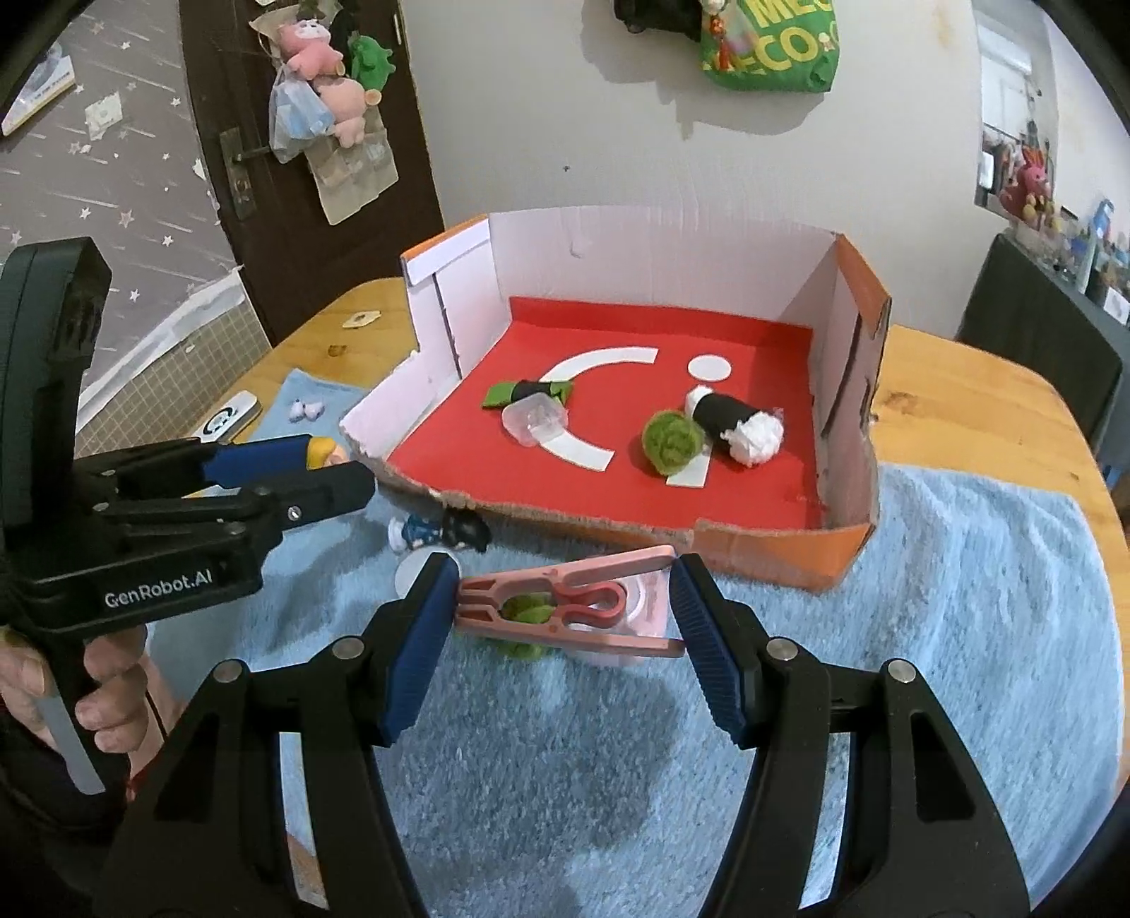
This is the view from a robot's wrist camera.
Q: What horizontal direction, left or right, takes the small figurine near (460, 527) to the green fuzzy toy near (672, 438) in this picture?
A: Right
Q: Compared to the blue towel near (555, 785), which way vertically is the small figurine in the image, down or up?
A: Up
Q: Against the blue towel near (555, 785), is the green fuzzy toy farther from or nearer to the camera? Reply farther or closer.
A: Farther
